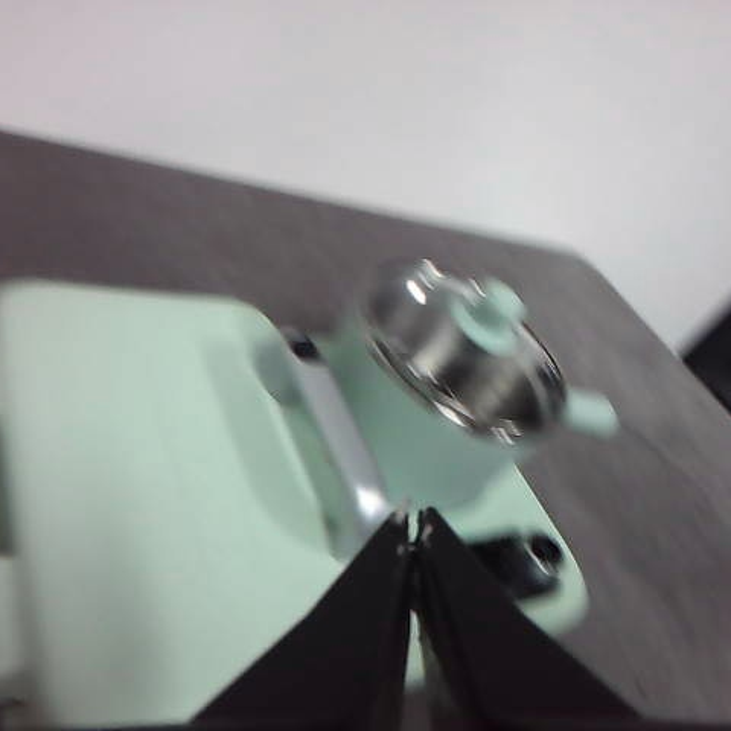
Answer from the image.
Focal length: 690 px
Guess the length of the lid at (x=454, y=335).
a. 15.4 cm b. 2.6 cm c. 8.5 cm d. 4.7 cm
a. 15.4 cm
